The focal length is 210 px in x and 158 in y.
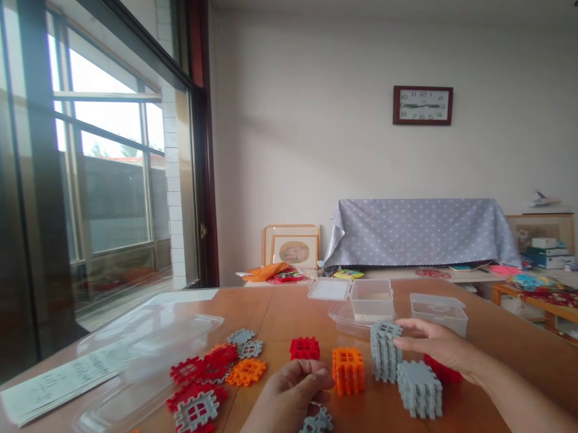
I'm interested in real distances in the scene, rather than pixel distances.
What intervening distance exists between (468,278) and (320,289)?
5.417ft

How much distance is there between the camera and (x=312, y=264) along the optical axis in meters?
1.71

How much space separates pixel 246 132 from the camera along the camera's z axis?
6.125ft

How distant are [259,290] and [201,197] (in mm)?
1061

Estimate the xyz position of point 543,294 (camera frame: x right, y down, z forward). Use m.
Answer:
(1.659, 0.685, 1.097)

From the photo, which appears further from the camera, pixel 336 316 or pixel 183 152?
pixel 183 152

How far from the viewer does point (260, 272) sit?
169.6 cm

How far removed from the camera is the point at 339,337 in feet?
1.78

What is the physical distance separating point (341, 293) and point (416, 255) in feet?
4.41

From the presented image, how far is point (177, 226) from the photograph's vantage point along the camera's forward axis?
5.765 feet

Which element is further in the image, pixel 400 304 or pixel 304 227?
pixel 304 227

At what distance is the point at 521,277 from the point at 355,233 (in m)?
1.20

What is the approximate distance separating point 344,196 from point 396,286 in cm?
149.1

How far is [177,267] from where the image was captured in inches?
70.65

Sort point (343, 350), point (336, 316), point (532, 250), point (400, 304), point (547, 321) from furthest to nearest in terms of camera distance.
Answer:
point (532, 250), point (547, 321), point (400, 304), point (336, 316), point (343, 350)

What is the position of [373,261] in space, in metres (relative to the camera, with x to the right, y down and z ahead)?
(0.674, 0.476, 1.558)

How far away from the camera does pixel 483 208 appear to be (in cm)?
148.1

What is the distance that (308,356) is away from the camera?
395 mm

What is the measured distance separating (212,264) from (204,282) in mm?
195

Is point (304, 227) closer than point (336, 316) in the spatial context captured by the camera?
No

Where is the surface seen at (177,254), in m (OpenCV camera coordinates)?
(-0.830, 0.392, 1.799)

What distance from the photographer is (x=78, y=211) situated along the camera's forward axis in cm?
276.1

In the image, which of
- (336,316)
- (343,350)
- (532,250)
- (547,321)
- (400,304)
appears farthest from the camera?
(532,250)
